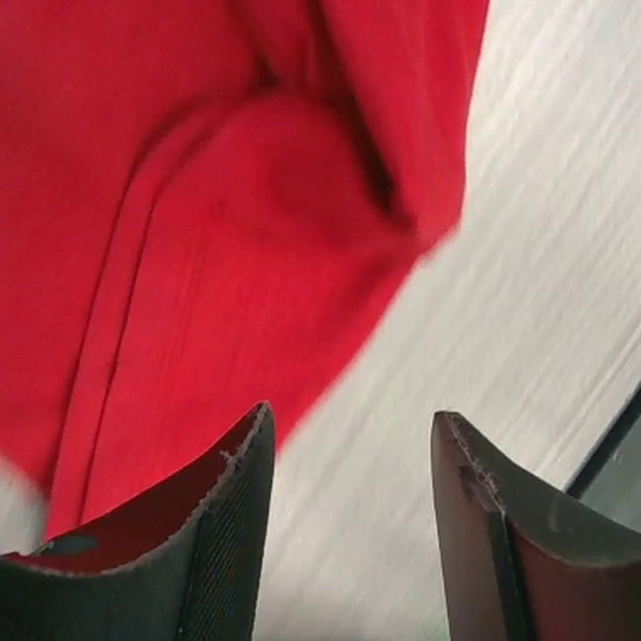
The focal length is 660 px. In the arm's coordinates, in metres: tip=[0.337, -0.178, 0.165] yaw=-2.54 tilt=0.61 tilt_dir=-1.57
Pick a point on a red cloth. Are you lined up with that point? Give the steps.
Red cloth: pixel (147, 167)
Spot straight below the gripper: (232, 263)
Offset right in the picture ≈ -0.029 m
Offset up in the picture ≈ 0.041 m
Picture right, in the arm's axes = (cos(yaw), sin(yaw)) = (cos(-2.54), sin(-2.54)) = (-0.824, -0.566)
Picture up, in the arm's axes = (-sin(yaw), cos(yaw)) = (0.566, -0.824)
Move = offset right · picture right + offset up · picture up = -0.029 · (-0.824, -0.566) + 0.041 · (0.566, -0.824) = (0.047, -0.017) m
Goal = tip + move = (0.337, -0.178) + (0.047, -0.017) = (0.384, -0.195) m
Distance to move = √(0.047² + (-0.017)²) = 0.050 m
Lined up (within 0.02 m)? 0.050 ≥ 0.02, so no
